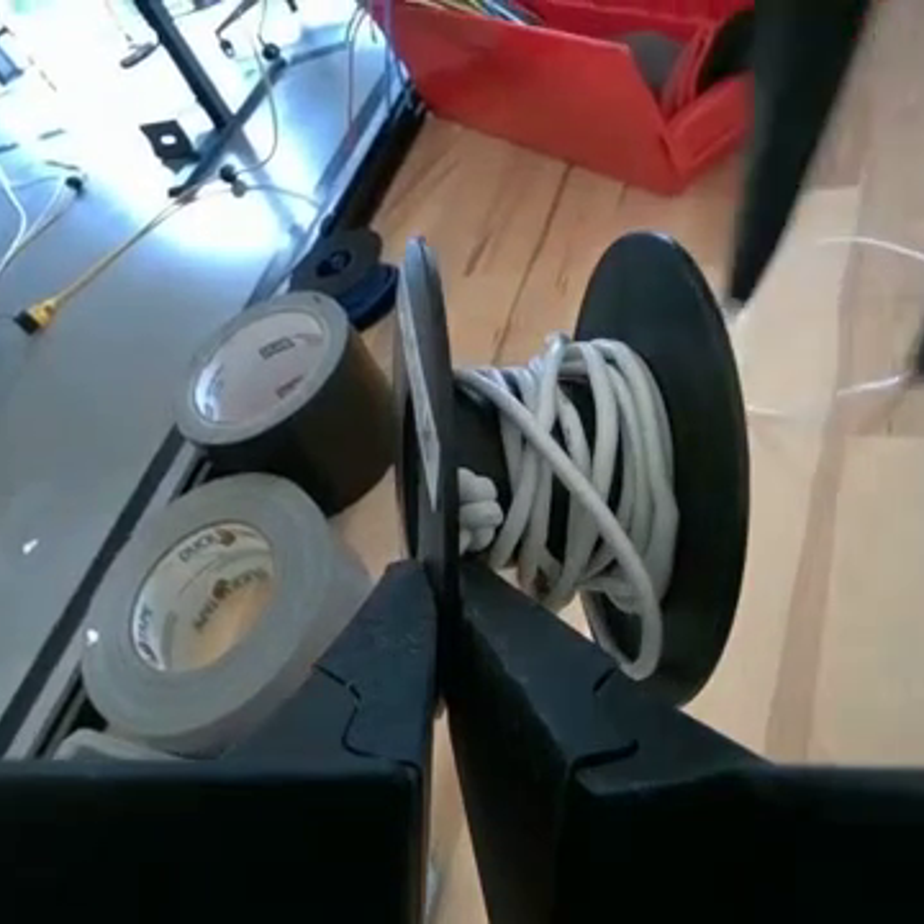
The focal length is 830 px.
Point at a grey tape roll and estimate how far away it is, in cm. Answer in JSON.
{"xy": [232, 565], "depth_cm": 44.4}
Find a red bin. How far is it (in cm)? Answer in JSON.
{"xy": [540, 85], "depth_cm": 51.8}
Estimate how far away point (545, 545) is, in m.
0.121
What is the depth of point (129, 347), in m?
2.592
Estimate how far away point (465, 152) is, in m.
0.630
